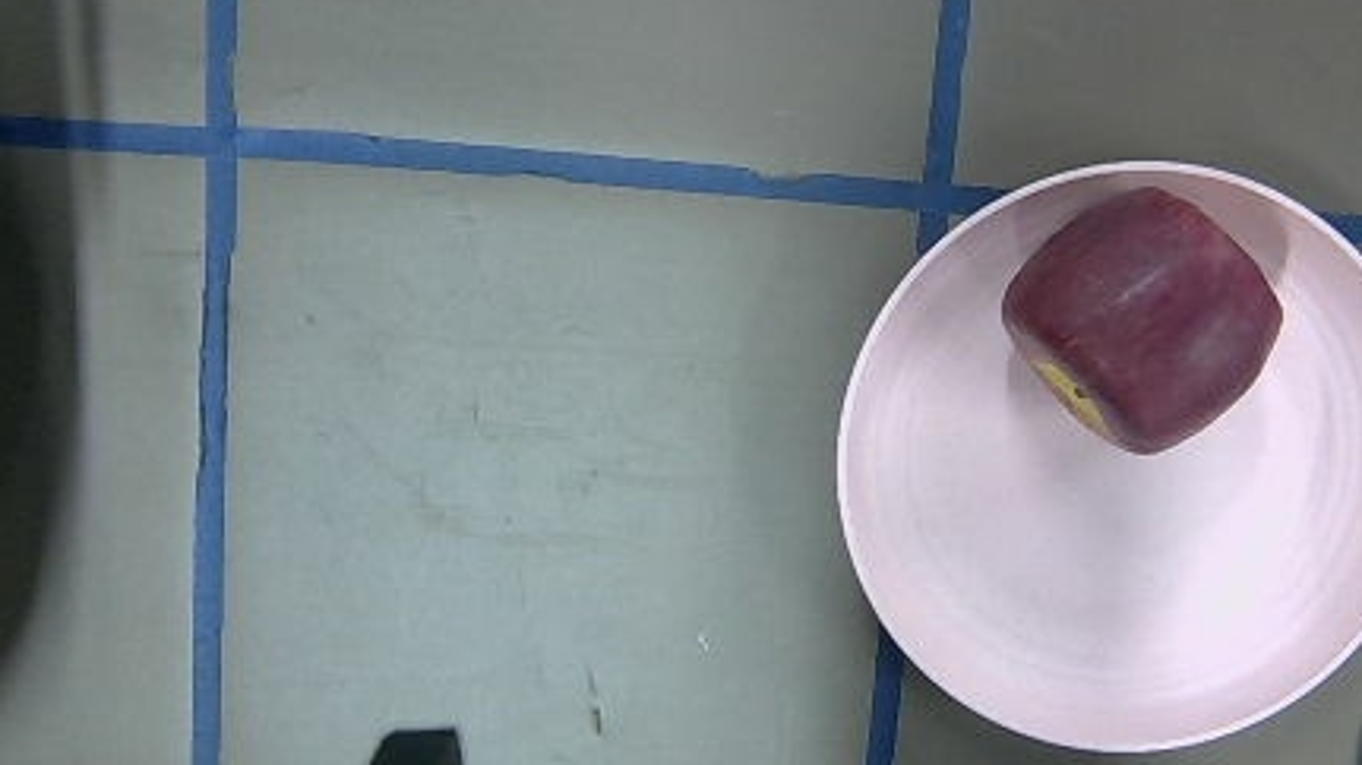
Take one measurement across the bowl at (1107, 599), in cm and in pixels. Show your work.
True size ~ 19.8 cm
Opposite edges: (1136, 162), (1136, 750)
Apparent size = 750 - 162 = 588 px
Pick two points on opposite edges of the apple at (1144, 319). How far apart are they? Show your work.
True size ~ 7.2 cm
Opposite edges: (1057, 232), (1229, 404)
Apparent size = sqrt((1229 - 1057)**2 + (404 - 232)**2) = 243 px
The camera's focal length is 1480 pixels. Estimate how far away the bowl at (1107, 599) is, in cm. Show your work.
Depth = focal length * true size / apparent size = 1480 * 19.8 / 588 = 49.8 cm
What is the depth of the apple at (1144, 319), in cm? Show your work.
Depth = focal length * true size / apparent size = 1480 * 7.2 / 243 = 43.9 cm
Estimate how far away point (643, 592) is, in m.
0.519
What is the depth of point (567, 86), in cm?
49.1
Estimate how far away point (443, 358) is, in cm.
50.5
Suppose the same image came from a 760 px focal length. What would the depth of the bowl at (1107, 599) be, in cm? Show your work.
Depth = focal length * true size / apparent size = 760 * 19.8 / 588 = 25.6 cm
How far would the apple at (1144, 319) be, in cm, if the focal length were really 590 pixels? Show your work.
Depth = focal length * true size / apparent size = 590 * 7.2 / 243 = 17.5 cm
